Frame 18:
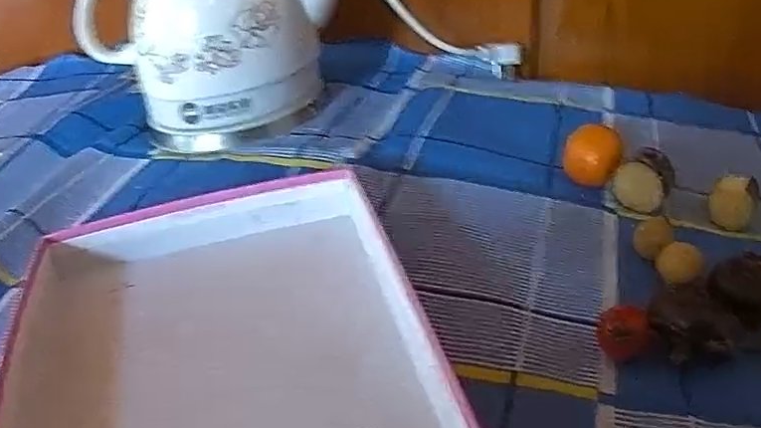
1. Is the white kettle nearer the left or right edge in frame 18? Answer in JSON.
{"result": "left"}
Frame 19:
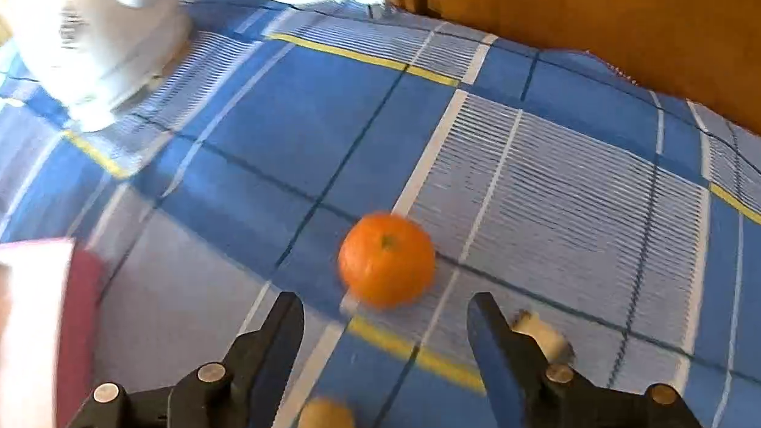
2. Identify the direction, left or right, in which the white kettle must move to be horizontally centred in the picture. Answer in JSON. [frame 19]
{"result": "right"}
